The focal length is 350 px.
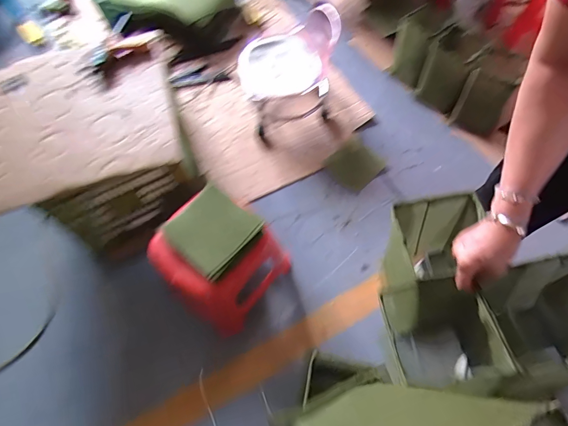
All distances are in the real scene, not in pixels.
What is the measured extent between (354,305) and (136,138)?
811 millimetres

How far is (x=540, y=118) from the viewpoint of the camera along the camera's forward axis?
16.14 inches

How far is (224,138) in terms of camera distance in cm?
136.7

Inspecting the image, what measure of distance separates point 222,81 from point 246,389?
3.882 ft

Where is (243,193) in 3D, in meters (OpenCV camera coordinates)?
(-0.143, -0.070, 1.258)

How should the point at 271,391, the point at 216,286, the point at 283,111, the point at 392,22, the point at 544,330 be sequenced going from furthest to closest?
the point at 392,22 → the point at 283,111 → the point at 271,391 → the point at 216,286 → the point at 544,330

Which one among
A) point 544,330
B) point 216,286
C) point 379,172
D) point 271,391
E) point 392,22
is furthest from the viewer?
point 392,22

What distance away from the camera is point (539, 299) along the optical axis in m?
0.685

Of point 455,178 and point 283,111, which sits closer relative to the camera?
point 455,178

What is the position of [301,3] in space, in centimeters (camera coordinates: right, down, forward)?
(8.9, -103.7, 172.1)

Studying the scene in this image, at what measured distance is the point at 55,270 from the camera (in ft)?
3.460

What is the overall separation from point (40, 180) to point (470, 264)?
0.994m

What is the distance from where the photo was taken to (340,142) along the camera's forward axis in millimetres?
1318

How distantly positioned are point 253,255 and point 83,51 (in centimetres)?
87.2

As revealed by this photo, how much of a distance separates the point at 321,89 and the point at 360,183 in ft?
1.263

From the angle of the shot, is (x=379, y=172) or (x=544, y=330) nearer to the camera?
(x=544, y=330)

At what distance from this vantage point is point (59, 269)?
1.058 meters

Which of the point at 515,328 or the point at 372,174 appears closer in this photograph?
the point at 515,328

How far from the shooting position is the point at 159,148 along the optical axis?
0.949m

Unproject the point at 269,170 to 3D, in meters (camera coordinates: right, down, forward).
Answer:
(-0.052, -0.157, 1.289)

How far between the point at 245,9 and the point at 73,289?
55.73 inches

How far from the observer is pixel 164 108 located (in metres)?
1.003

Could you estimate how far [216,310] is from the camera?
1065 millimetres
